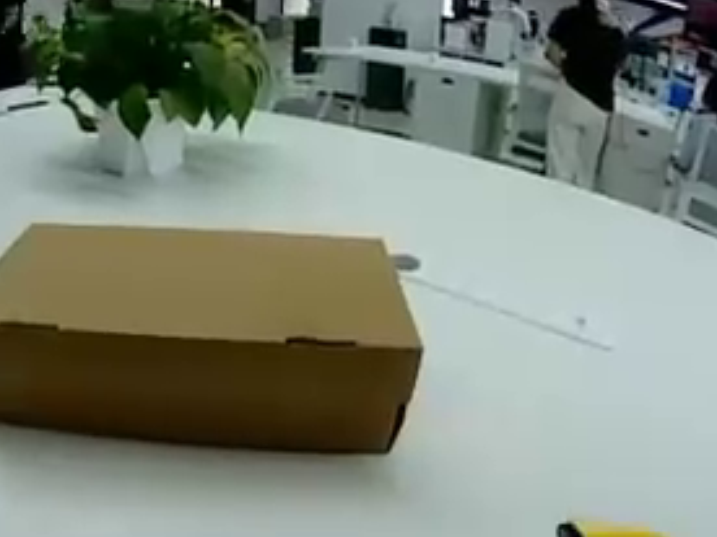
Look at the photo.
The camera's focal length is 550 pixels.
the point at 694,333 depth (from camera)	57.7 centimeters.
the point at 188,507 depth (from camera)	29.2 centimeters.
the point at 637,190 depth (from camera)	267.9 centimeters.
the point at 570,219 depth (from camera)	85.7 centimeters.
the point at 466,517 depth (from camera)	31.7 centimeters.
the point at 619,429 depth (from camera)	41.1 centimeters.
